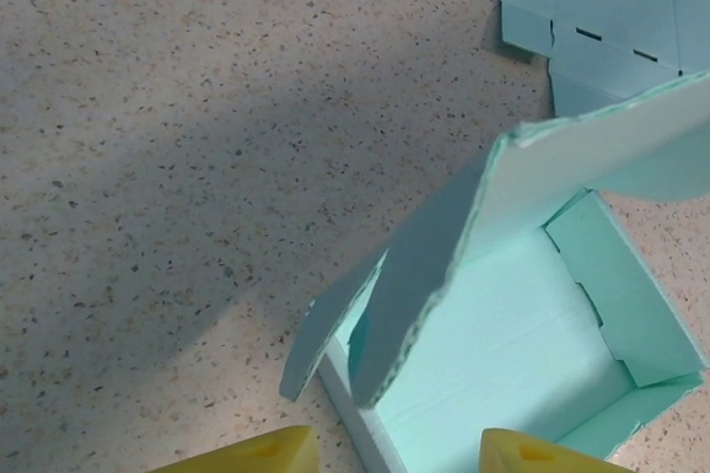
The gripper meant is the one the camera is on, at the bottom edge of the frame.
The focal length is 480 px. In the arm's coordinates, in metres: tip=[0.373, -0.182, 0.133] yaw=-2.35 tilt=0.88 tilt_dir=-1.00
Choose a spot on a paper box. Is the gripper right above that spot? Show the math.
Paper box: pixel (511, 311)
Spot straight below the gripper: (328, 459)
Gap right in the image ≈ 0.089 m
Gap up in the image ≈ 0.072 m
Image right, in the arm's axes = (cos(yaw), sin(yaw)) = (cos(-2.35), sin(-2.35)) = (-0.703, -0.711)
Image up, in the arm's axes = (-sin(yaw), cos(yaw)) = (0.711, -0.703)
Move = gap right · image right + gap up · image up = 0.089 · (-0.703, -0.711) + 0.072 · (0.711, -0.703) = (-0.011, -0.114) m
Goal = tip + move = (0.373, -0.182) + (-0.011, -0.114) = (0.362, -0.296) m
Distance to move = √((-0.011)² + (-0.114)²) = 0.115 m
Lined up (within 0.02 m)? 0.115 ≥ 0.02, so no
